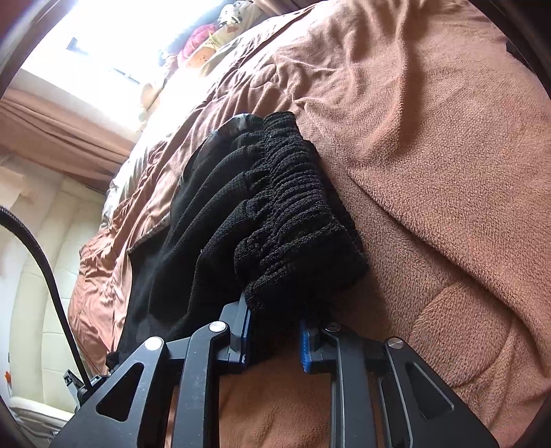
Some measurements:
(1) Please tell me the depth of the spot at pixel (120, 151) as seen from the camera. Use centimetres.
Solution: 100.2 centimetres
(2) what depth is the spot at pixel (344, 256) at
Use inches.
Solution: 3.3 inches
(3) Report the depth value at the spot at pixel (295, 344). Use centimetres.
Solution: 10.8 centimetres
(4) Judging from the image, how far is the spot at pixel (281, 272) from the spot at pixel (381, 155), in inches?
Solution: 3.3 inches
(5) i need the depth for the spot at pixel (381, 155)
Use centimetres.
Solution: 10.3 centimetres
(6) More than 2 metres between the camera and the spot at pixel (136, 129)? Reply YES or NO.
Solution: NO
